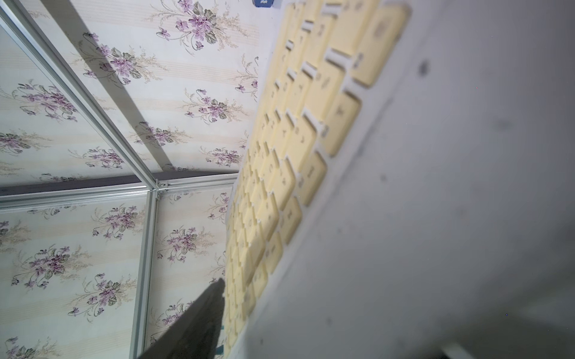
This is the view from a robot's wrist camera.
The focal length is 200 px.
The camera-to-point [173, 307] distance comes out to 64.8 cm.
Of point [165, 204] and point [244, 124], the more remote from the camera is point [165, 204].
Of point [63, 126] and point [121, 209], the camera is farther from point [121, 209].
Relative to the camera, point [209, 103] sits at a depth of 58.1 cm.
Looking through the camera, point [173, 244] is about 72.8 cm away.
